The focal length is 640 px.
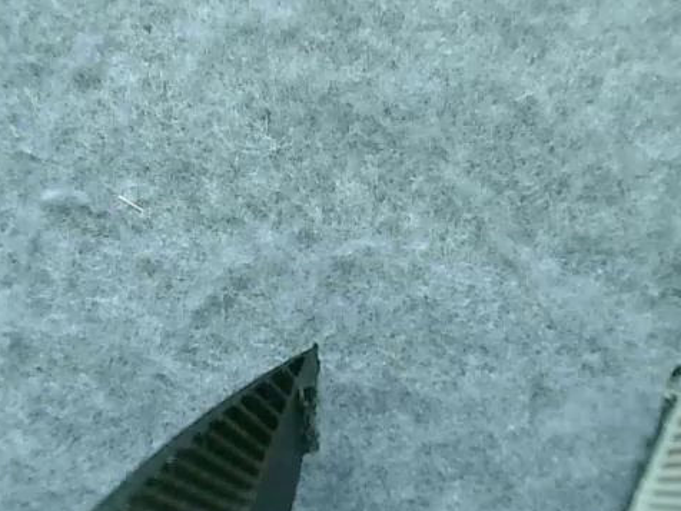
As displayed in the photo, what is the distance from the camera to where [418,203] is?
13.5 centimetres

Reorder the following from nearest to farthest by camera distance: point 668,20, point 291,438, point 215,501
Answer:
1. point 215,501
2. point 291,438
3. point 668,20

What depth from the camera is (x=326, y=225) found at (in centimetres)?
13.7

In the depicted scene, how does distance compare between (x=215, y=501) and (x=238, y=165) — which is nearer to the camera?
(x=215, y=501)

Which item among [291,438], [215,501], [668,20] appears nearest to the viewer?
[215,501]

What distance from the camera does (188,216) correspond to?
14.0cm

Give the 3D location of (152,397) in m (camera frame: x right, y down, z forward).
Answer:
(-0.040, 0.030, 0.138)

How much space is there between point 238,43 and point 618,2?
3.14 inches

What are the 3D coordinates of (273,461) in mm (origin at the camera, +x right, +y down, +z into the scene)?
(-11, 33, 103)

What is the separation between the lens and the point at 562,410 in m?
0.129

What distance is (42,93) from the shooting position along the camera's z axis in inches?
5.73

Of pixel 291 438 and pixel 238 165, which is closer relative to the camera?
pixel 291 438

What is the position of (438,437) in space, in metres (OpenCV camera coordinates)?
(0.020, 0.037, 0.131)

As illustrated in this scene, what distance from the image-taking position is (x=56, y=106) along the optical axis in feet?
0.476

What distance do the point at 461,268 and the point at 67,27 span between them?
10.2cm

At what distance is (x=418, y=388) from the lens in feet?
0.435

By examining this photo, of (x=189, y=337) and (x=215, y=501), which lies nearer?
(x=215, y=501)

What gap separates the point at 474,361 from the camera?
13.2 centimetres

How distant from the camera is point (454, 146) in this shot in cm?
13.6

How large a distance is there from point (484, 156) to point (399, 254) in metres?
0.027

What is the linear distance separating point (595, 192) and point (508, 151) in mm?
19

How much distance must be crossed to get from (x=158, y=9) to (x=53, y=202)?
0.159 ft
